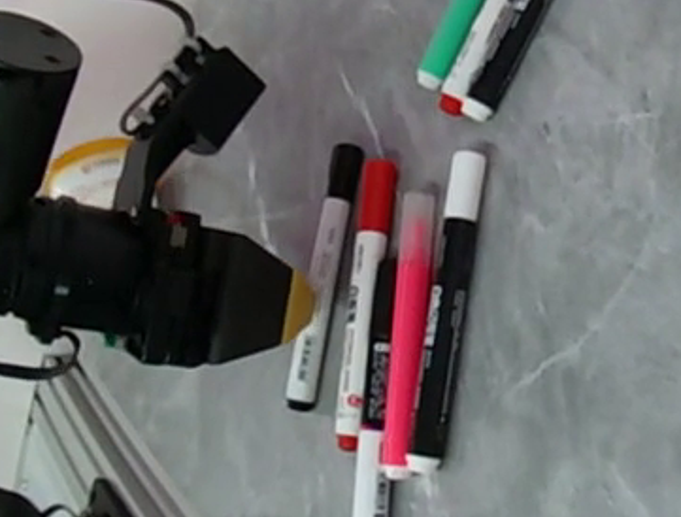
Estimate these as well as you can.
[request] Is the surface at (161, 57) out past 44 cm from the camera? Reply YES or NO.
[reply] YES
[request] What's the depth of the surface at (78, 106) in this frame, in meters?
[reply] 0.718 m
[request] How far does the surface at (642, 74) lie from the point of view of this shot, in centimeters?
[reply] 30.9 cm
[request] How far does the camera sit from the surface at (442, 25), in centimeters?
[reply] 39.4 cm
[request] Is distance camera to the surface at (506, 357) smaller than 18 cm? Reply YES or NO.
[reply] NO
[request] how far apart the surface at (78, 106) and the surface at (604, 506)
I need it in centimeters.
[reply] 60.9 cm
